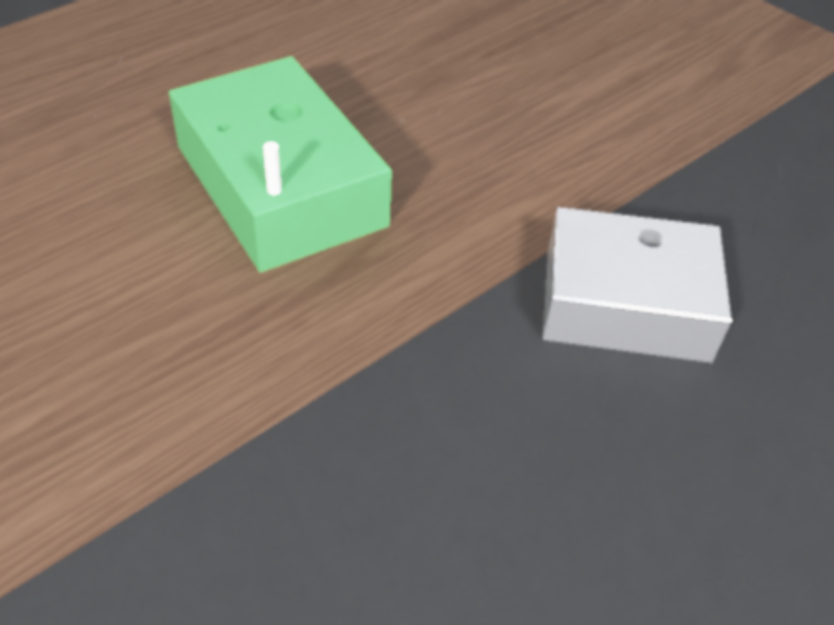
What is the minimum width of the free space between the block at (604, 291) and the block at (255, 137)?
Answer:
approx. 2.7 in
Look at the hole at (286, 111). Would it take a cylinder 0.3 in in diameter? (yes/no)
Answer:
yes
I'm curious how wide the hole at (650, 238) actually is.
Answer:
approx. 0.4 in
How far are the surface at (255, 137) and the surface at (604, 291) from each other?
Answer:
approx. 6.2 in
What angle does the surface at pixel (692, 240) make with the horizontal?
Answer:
approx. 0°
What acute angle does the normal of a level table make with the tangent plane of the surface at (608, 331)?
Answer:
approx. 0°
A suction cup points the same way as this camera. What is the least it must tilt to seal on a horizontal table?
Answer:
approx. 43°
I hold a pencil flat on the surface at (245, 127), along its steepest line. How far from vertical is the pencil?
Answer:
approx. 90°
